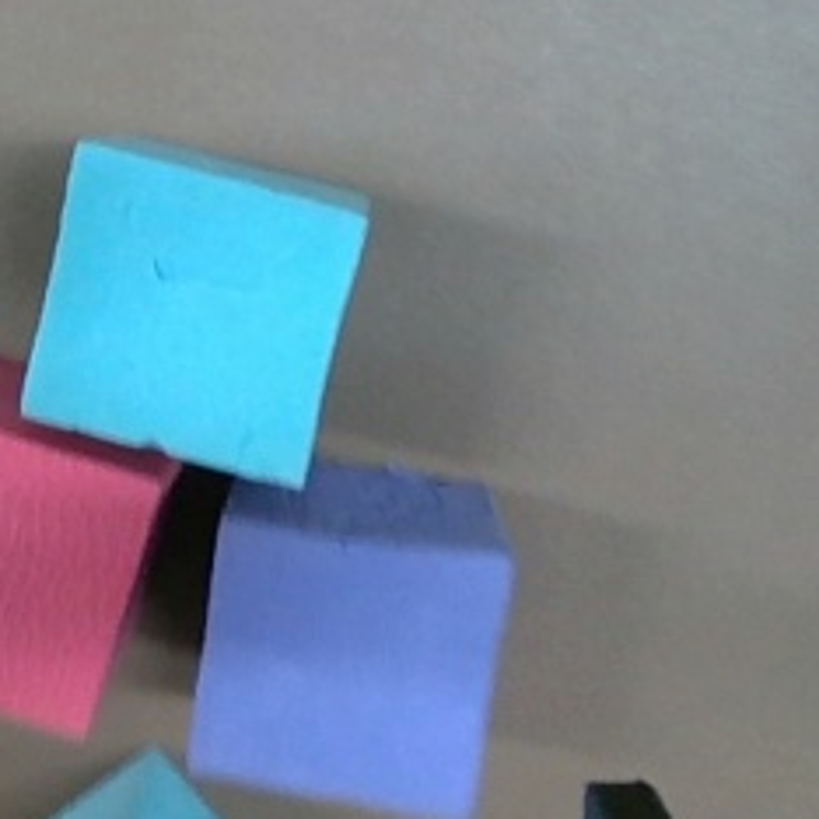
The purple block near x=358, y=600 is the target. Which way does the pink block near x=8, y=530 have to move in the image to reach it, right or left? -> Right
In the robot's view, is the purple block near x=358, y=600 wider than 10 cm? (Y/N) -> N
